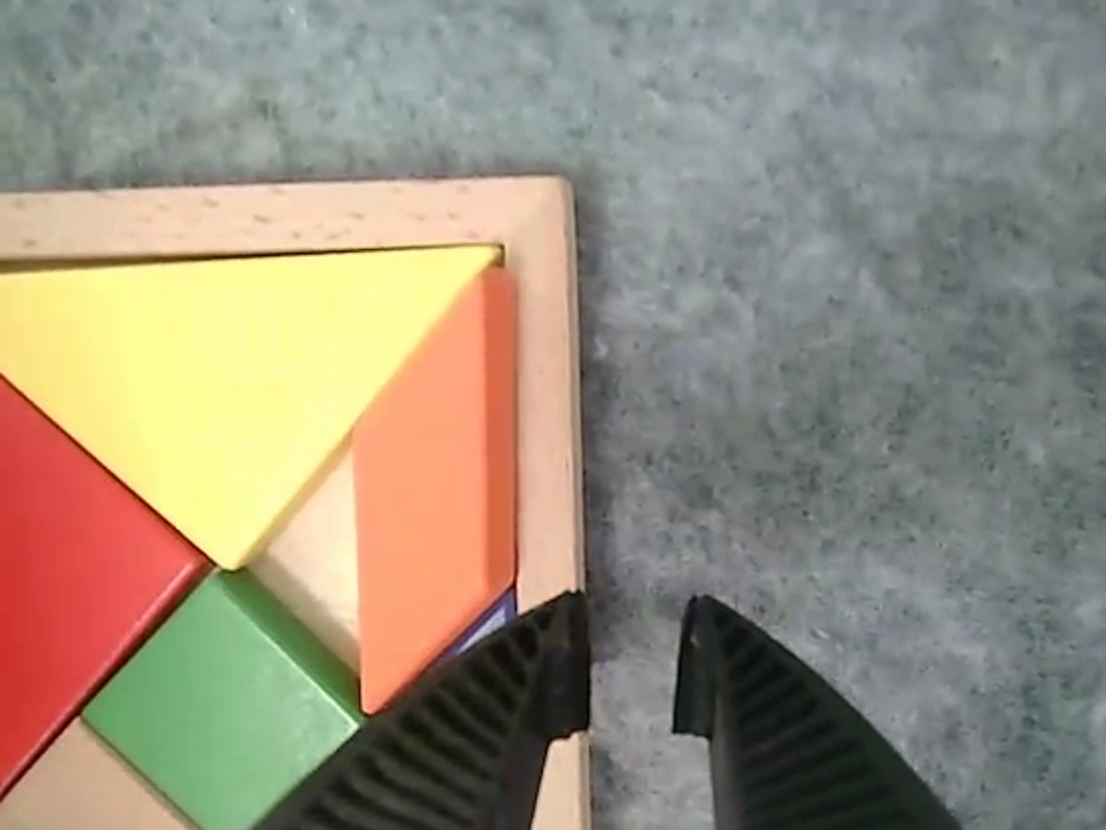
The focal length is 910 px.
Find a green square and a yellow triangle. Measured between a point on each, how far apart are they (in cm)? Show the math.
Green square: pixel (233, 702), depth ≈ 15.3 cm
Yellow triangle: pixel (211, 379), depth ≈ 14.7 cm
Offset across the image ≈ 5.3 cm
Depth offset = 15.3 - 14.7 = 0.6 cm
Straight-line distance = √(offset across the image² + depth offset²) = √(5.3² + 0.6²) = 5.3 cm
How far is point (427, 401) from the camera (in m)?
0.142
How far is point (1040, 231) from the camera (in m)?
0.143
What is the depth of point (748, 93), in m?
0.144
